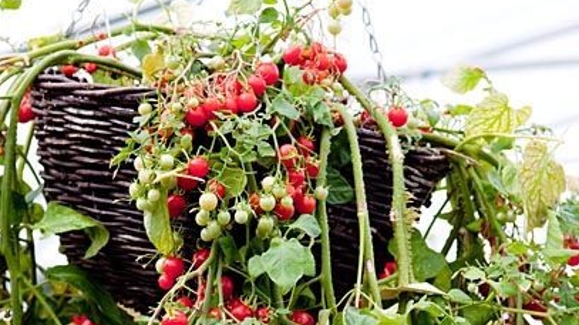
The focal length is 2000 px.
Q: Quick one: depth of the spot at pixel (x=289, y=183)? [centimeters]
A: 176.9 cm
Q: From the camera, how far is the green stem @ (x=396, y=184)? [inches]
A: 72.3 in
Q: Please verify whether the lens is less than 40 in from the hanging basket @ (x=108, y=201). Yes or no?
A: no
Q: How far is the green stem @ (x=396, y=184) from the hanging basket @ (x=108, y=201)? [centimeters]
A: 27.2 cm
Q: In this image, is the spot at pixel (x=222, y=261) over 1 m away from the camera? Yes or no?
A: yes
